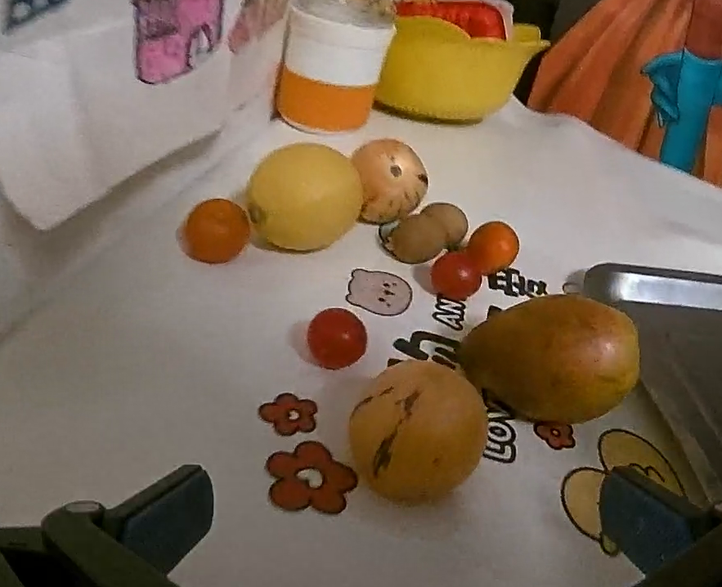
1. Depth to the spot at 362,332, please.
24.7 cm
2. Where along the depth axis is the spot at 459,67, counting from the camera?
50.2 cm
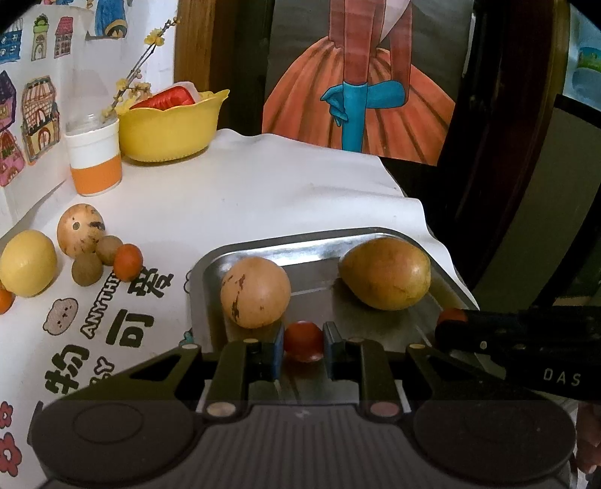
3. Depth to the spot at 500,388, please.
5.7 cm
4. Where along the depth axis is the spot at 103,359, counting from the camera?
14.2 cm
